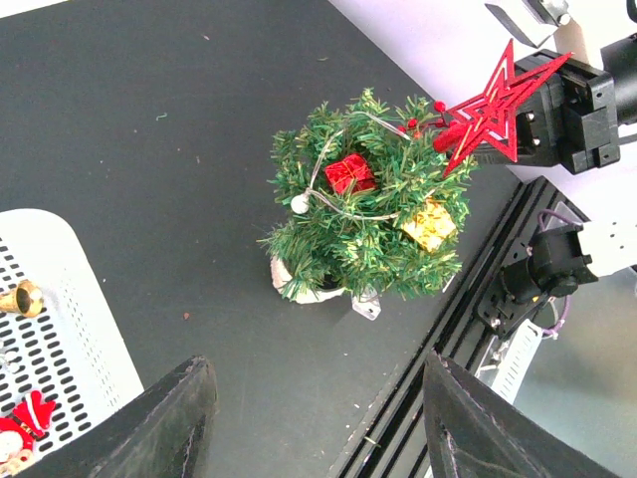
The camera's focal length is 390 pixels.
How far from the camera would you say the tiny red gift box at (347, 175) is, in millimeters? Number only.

317

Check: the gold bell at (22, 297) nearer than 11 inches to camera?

no

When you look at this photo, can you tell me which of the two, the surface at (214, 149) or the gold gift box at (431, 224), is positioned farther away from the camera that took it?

surface at (214, 149)

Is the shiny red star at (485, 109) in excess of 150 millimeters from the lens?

yes

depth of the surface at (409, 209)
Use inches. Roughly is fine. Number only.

11

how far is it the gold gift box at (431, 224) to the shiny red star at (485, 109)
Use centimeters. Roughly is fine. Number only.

11

